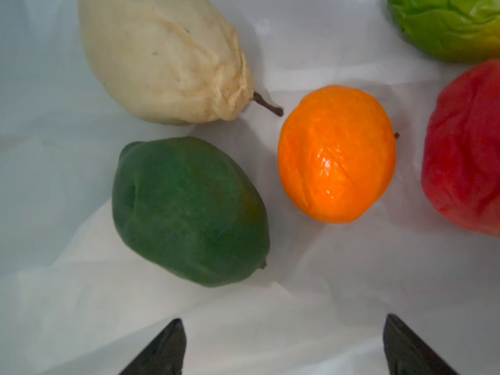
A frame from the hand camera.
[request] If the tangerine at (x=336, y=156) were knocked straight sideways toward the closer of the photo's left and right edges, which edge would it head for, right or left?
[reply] right
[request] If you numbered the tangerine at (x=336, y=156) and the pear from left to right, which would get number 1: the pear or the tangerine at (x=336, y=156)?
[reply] the pear
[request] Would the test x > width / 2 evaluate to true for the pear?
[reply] no
